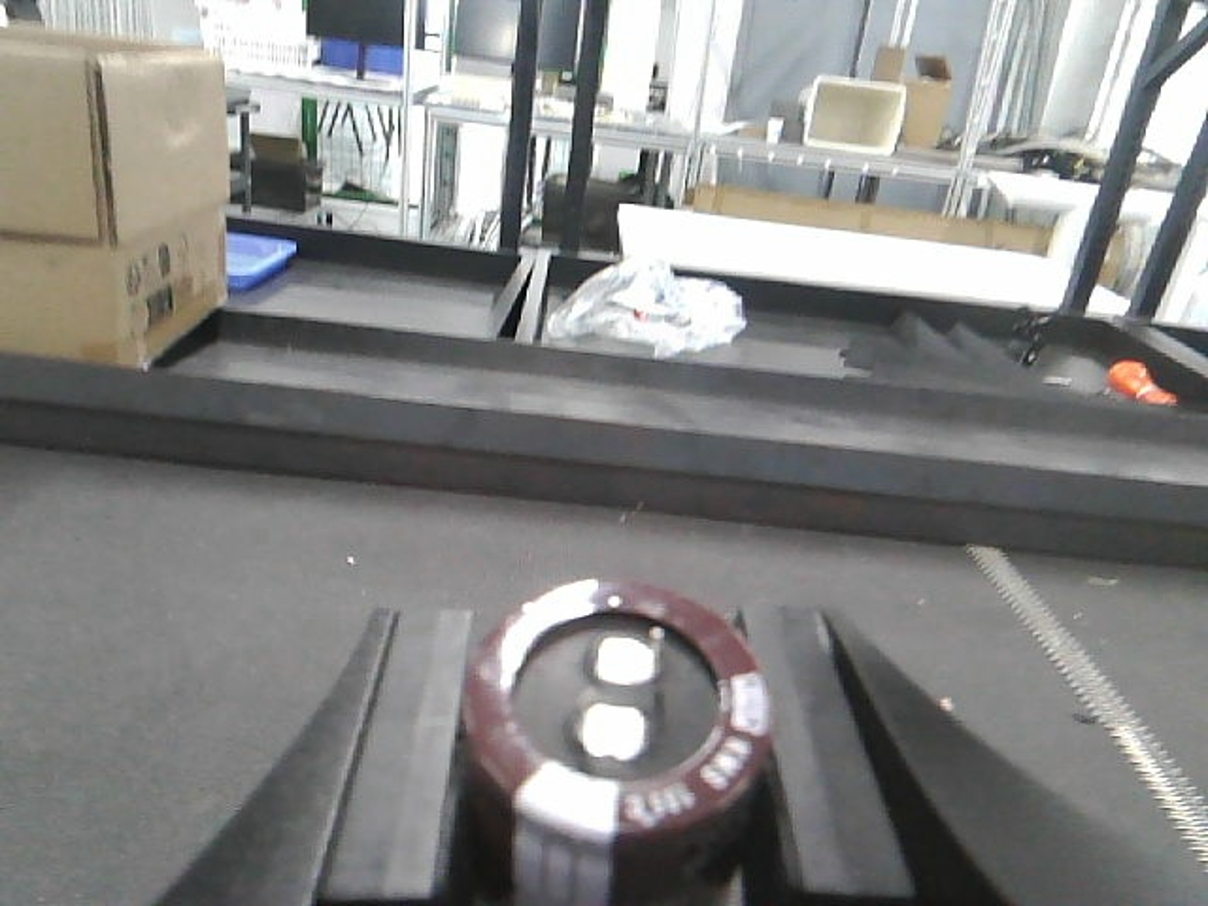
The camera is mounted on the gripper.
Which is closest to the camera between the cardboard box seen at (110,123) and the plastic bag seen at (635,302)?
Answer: the cardboard box
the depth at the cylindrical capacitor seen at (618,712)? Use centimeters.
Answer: approx. 9.1 centimeters
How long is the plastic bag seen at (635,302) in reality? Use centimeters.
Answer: approx. 28.3 centimeters
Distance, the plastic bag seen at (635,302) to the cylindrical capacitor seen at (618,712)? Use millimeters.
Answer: approx. 1393 millimeters
